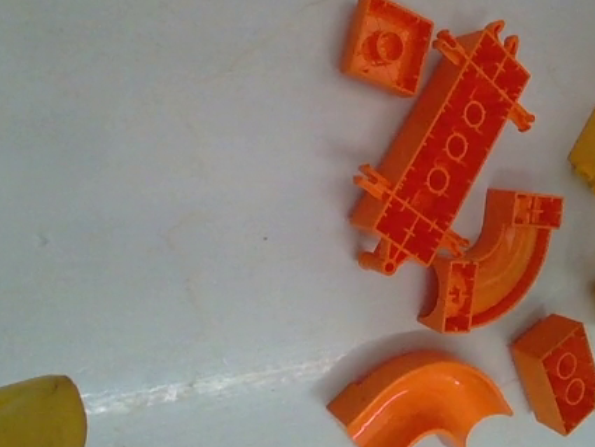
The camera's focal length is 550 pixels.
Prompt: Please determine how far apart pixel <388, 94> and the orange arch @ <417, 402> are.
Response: The segment joining pixel <388, 94> and the orange arch @ <417, 402> has a length of 13 centimeters.

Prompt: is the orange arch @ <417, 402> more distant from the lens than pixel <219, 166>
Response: yes

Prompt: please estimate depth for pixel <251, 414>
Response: Measured from the camera, pixel <251, 414> is 22 centimeters away.

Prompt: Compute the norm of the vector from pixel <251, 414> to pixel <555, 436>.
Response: Going straight from pixel <251, 414> to pixel <555, 436> covers 18 centimeters.

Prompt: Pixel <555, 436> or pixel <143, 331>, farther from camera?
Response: Comparing pixel <555, 436> with pixel <143, 331>, the object at greater depth is pixel <555, 436>.

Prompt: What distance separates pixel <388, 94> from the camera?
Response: The estimated depth of pixel <388, 94> from the camera is 23 centimeters.

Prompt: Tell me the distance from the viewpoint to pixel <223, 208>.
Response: Pixel <223, 208> is at a depth of 21 centimeters.

